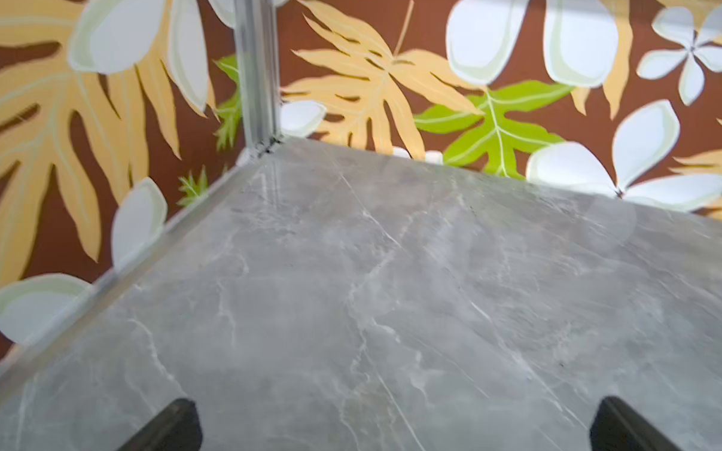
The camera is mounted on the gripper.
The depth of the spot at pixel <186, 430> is 9.8 centimeters.
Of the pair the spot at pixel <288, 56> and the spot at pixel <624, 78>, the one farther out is the spot at pixel <288, 56>.
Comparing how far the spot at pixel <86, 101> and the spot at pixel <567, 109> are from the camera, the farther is the spot at pixel <567, 109>.
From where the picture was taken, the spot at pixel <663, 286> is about 33.5 centimeters away.
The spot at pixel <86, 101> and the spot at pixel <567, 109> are 47.3 centimeters apart.
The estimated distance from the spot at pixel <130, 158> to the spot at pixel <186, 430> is 34.3 centimeters.
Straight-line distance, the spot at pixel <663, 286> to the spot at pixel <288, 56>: 47.7 centimeters.
